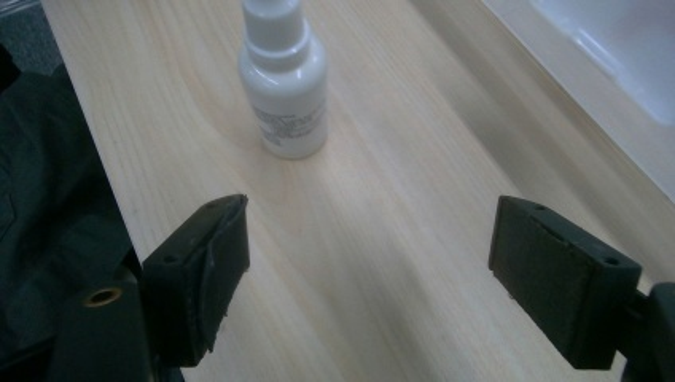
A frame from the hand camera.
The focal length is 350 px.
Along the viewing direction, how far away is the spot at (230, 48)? 18.0cm
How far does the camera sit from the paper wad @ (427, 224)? paper wad not visible
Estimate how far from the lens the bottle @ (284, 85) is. 11.2cm
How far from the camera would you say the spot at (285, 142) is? 14.3cm
